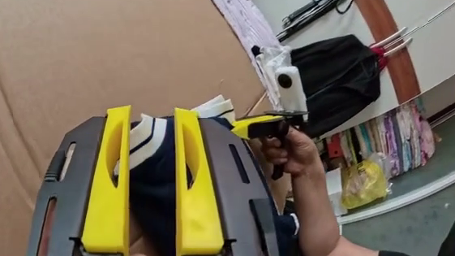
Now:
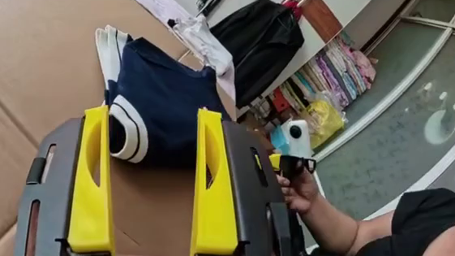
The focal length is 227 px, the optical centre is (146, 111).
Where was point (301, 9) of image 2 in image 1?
[386, 59]
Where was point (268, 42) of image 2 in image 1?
[344, 85]
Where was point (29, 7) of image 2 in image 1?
[108, 42]
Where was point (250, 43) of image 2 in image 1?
[326, 80]
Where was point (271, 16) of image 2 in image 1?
[355, 58]
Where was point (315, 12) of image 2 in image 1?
[399, 68]
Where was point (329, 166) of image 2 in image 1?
[355, 232]
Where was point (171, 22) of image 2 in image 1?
[256, 49]
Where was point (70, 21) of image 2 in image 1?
[155, 65]
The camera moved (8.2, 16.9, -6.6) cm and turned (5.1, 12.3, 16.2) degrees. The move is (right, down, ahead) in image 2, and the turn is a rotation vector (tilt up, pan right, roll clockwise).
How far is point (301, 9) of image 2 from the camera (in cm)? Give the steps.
Same point in image 1: (386, 59)
Lens distortion: too large to triangulate
Estimated depth: about 190.0 cm
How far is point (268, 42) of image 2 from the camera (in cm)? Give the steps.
Same point in image 1: (344, 85)
Lens distortion: too large to triangulate
Estimated depth: about 197.8 cm
